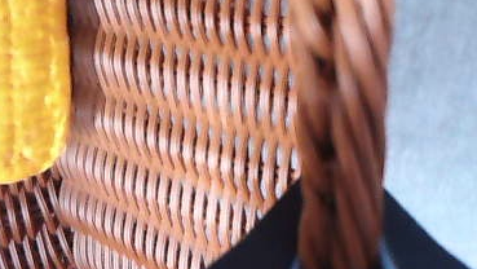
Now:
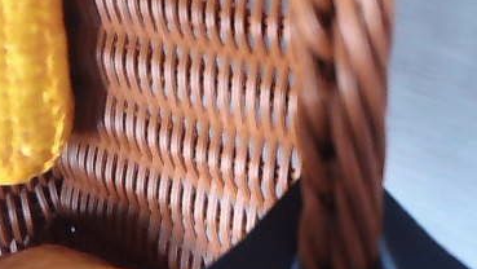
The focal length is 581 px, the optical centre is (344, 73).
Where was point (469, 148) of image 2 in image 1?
[392, 115]
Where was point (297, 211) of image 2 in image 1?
on the gripper
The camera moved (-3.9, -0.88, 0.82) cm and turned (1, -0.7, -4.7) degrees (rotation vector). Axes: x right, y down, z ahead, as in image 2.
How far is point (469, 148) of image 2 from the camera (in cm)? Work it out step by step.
Match in image 1: (392, 115)
Lens distortion: small
Without the rotation = (392, 115) rotated by (-1, 0.7, 4.7) degrees = (395, 129)
Parallax in x = 395 - 469 = -74 px
Pixels from centre = 395 - 344 = 51 px
Depth = (focal length * move right - pixels from centre * move ahead) / parallax = (581 * (-3.9) - 51 * 0.82) / (-74) = (-2265.9 - 41.82) / (-74) = -2307.72 / (-74) = 31.2 cm
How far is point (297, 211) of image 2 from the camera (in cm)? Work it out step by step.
Match in image 1: it moves with the camera, so can't triangulate
Depth ≈ 10.8 cm
